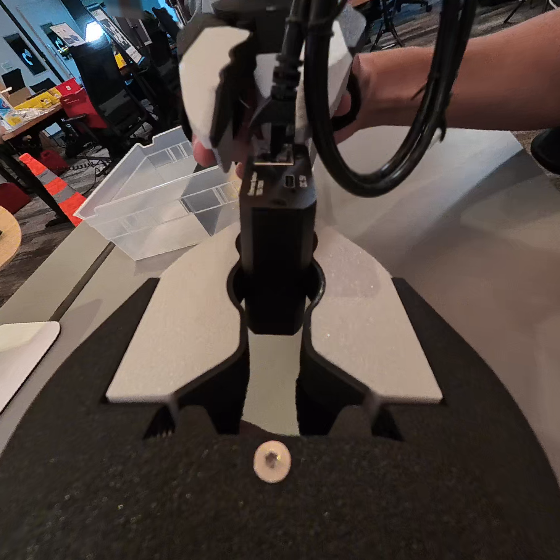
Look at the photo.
Which of point [322, 170] and point [37, 218] is the camera farther from?
(A) point [37, 218]
(B) point [322, 170]
=> (A) point [37, 218]
Compare point [115, 133] with point [153, 133]: which one is closer to the camera?
(A) point [153, 133]
(B) point [115, 133]
=> (B) point [115, 133]
What is the depth value of point [387, 119]?
(A) 0.55 meters
(B) 0.25 meters
=> (B) 0.25 meters
